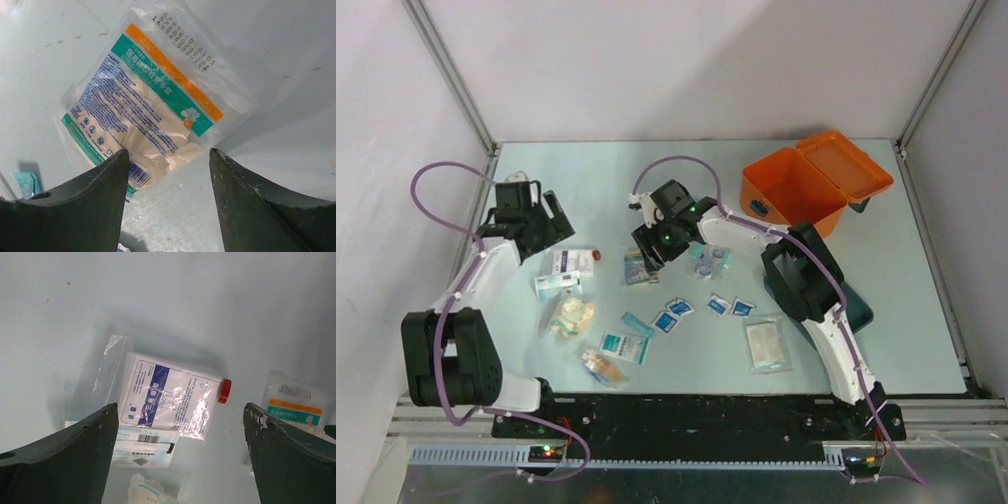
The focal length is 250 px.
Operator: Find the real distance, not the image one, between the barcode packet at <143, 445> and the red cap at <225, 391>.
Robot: around 3.8 in
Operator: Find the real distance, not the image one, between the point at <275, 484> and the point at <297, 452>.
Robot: around 1.1 in
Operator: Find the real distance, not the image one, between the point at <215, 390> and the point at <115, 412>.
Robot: around 4.8 in
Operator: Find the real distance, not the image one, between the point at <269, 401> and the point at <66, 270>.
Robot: around 9.7 in
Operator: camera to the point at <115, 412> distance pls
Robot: around 5.9 in
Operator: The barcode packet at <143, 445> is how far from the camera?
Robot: around 9.5 in
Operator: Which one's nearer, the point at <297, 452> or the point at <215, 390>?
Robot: the point at <297, 452>
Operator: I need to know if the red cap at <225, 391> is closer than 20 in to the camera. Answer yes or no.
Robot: yes
